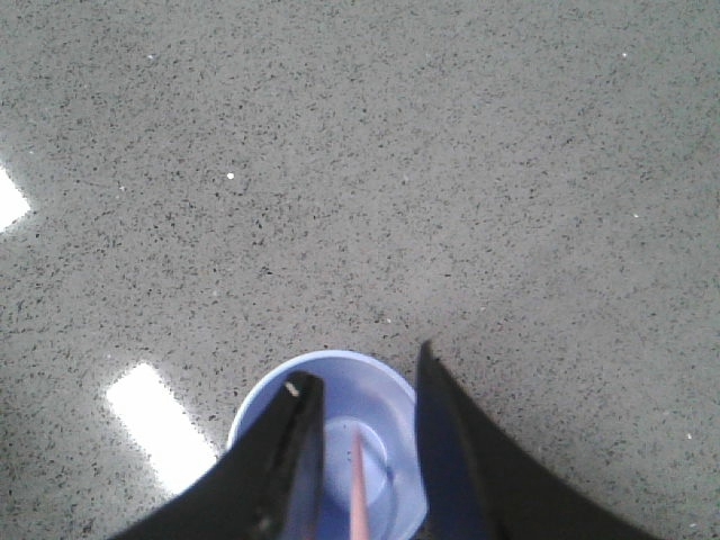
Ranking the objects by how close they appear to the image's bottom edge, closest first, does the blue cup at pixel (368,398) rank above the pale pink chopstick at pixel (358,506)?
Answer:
No
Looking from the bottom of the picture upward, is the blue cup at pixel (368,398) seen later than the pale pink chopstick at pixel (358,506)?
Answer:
Yes
